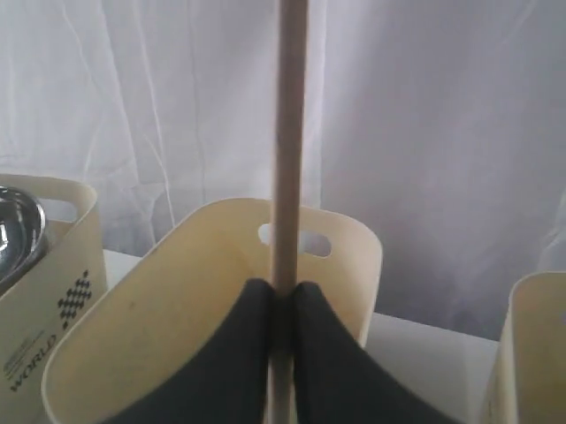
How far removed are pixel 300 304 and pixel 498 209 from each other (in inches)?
16.14

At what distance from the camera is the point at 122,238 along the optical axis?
2.112 ft

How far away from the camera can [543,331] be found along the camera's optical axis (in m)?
0.37

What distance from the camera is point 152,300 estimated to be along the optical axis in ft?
1.20

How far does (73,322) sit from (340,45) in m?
0.36

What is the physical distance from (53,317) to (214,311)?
15.5 centimetres

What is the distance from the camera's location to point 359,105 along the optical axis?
0.44 m

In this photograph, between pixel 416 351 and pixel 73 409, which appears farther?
pixel 416 351

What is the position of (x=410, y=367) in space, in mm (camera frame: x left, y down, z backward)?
(-124, 168, -423)

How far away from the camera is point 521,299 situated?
1.166 ft

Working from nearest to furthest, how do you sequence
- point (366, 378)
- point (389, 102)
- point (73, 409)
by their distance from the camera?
1. point (366, 378)
2. point (73, 409)
3. point (389, 102)

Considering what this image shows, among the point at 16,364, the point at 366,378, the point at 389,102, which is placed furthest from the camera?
the point at 389,102

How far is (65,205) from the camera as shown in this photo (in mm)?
474

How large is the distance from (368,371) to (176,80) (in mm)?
465

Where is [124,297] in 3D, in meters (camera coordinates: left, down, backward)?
(0.119, 0.078, -0.331)

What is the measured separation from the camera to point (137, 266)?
0.34 meters

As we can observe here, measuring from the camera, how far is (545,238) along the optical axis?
1.443 ft

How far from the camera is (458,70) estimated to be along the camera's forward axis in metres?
0.39

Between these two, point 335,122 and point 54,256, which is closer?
point 54,256

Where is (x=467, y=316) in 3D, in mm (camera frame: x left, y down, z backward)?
(-215, 143, -509)

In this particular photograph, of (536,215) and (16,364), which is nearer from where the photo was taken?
(16,364)

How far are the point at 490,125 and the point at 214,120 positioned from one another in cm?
28.6

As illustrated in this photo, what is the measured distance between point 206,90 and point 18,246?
23.8cm
